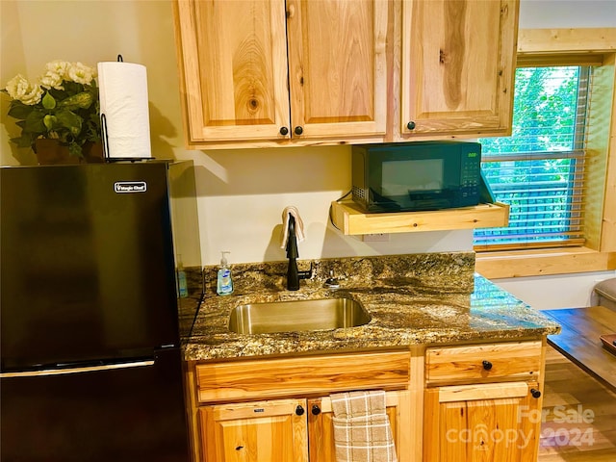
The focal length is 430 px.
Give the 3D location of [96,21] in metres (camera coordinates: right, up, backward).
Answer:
(-0.92, 0.91, -1.86)

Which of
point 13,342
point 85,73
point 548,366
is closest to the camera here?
point 13,342

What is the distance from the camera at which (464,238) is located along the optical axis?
2.21 meters

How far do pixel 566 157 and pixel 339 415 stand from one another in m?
2.76

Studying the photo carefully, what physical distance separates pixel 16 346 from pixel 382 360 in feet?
3.99

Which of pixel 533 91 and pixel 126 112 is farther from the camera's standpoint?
pixel 533 91

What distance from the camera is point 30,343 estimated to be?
53.4 inches

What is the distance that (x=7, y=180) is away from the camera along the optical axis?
1.26 m

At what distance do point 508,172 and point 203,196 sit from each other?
2332 mm

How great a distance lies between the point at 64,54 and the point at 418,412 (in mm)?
2086

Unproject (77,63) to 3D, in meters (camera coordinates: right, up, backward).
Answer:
(-0.92, 0.67, -1.71)

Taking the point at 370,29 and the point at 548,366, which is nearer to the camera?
the point at 370,29

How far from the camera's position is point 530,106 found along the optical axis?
3111 millimetres

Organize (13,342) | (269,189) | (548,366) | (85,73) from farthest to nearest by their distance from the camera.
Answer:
(548,366) > (269,189) > (85,73) > (13,342)

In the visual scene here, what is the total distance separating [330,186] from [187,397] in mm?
1129

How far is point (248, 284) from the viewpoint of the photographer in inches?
82.9

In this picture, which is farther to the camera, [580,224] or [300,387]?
[580,224]

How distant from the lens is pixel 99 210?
1317 mm

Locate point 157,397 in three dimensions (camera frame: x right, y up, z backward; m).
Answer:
(-0.51, -0.56, -1.44)

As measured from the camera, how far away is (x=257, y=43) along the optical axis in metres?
1.59

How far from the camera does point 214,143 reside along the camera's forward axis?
166 centimetres

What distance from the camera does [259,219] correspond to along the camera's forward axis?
208cm

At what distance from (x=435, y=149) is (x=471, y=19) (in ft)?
1.67
